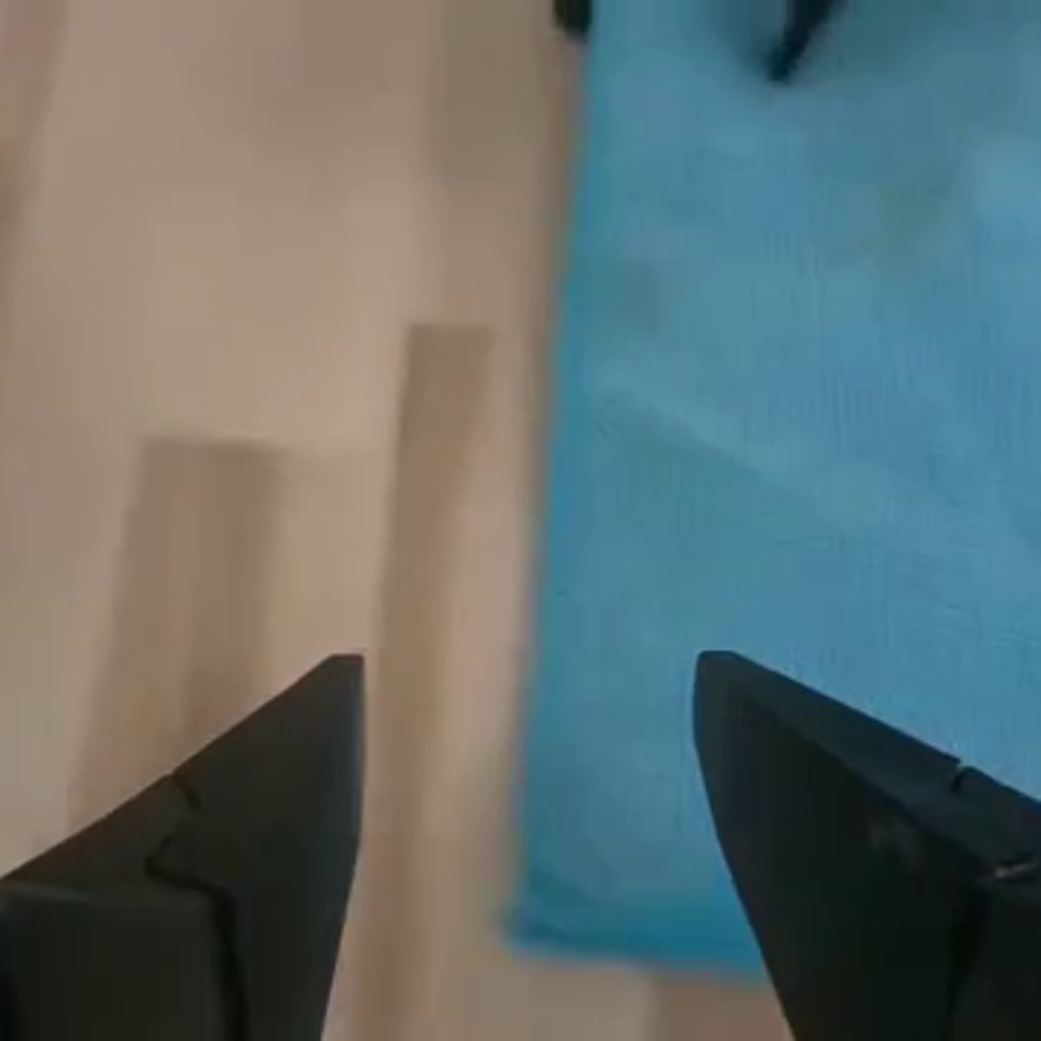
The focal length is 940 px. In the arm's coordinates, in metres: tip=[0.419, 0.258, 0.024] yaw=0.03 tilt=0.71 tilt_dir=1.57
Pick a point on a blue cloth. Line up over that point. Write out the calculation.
Blue cloth: at (961, 391)
Where the gripper would land: (502, 726)
Error right in the picture: about 0.082 m
Error up in the picture: about 0.058 m
Picture right, in the arm's axes = (cos(yaw), sin(yaw)) = (cos(0.03), sin(0.03)) = (1.000, 0.030)
Picture up, in the arm's axes = (-sin(yaw), cos(yaw)) = (-0.030, 1.000)
Move = error right * picture right + error up * picture up = 0.082 * (1.000, 0.030) + 0.058 * (-0.030, 1.000) = (0.080, 0.060) m
Target = tip + move = (0.419, 0.258) + (0.080, 0.060) = (0.499, 0.318) m
Distance to move = sqrt(0.080^2 + 0.060^2) = 0.100 m
Lined up to begin with (within 0.02 m)? 0.100 >= 0.02, so no
